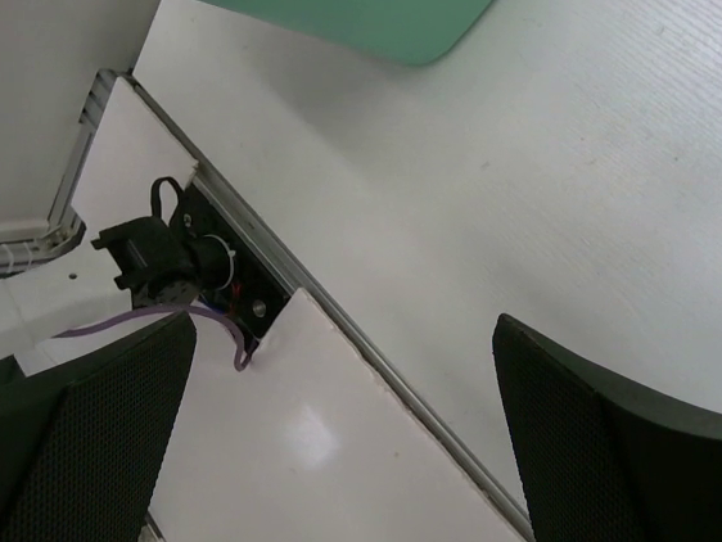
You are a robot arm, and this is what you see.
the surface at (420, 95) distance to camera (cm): 44.1
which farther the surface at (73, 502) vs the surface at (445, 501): surface at (445, 501)
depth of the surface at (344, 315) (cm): 52.0
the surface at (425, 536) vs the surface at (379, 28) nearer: surface at (379, 28)
